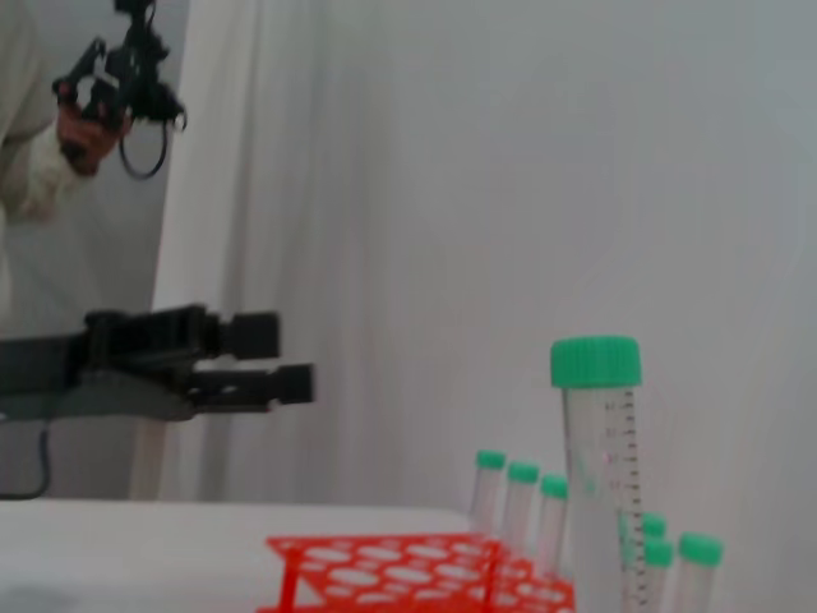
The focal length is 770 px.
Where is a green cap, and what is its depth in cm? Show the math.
Position in the image: (702, 549)
Edges: (698, 565), (703, 534)
Span in pixels = sqrt((703 - 698)^2 + (565 - 534)^2) = 31 px
Real span: about 1.7 cm
Depth = focal length * real span / span in pixels = 770 * 1.7 / 31 = 42.2 cm
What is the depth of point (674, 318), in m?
0.629
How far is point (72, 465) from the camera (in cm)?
157.3
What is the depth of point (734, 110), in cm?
60.2
